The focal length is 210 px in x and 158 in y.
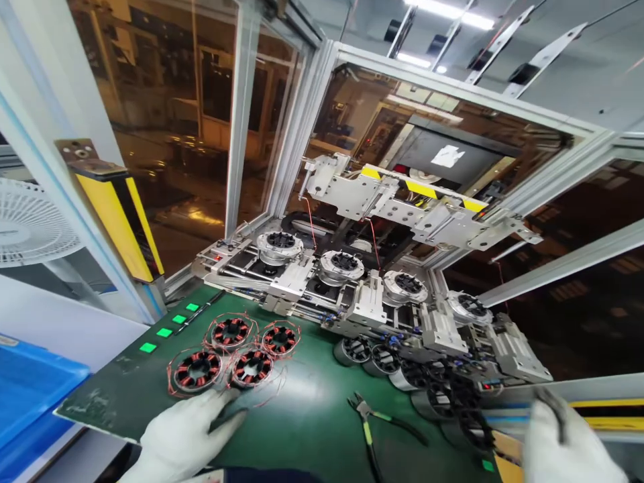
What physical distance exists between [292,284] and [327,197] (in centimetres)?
33.6

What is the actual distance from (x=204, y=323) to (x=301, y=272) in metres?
0.255

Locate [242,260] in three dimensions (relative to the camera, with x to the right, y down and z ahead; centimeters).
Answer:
(-23.6, 7.6, 62.0)

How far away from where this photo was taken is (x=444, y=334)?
384 mm

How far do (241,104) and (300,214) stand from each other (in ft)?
1.803

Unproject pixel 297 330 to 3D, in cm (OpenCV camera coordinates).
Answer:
(-4.9, 23.9, 42.4)

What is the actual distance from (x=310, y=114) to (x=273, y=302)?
33.51 inches

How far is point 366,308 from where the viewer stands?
1.235 feet

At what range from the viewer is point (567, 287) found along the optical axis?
260.9 centimetres

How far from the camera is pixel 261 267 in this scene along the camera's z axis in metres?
0.565

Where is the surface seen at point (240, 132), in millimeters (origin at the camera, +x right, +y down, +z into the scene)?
(-203, -361, 521)

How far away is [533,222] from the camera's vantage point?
11.287 feet

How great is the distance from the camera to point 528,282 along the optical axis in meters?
0.686

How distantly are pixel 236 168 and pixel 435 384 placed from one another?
32.79 inches

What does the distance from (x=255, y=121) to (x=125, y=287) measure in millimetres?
3209

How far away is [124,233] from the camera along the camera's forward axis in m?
0.270

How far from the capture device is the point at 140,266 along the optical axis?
332 mm

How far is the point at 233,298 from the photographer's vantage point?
50.9cm
